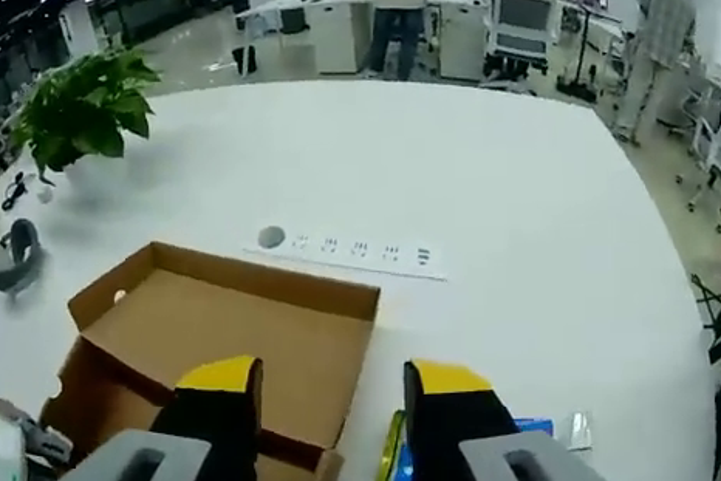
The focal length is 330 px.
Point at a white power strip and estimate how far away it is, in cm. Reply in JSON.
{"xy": [396, 259], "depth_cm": 40.8}
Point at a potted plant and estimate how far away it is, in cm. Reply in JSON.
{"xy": [87, 101], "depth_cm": 43.9}
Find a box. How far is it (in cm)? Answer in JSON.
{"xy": [172, 310], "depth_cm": 32.3}
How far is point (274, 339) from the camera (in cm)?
29.3
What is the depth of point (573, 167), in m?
0.490
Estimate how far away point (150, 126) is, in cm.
86.1
